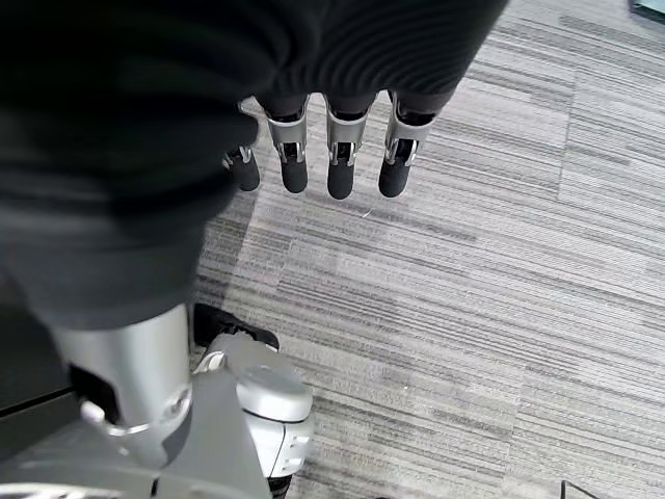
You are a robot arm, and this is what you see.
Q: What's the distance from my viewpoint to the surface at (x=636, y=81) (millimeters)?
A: 641 mm
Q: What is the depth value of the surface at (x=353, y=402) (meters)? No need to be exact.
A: 0.56 m
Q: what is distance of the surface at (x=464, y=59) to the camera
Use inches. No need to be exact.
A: 3 in
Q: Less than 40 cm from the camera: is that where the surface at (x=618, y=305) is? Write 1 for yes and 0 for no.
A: 0
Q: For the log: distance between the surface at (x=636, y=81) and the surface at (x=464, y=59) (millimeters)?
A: 879 mm
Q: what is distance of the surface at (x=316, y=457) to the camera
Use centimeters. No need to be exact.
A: 55 cm
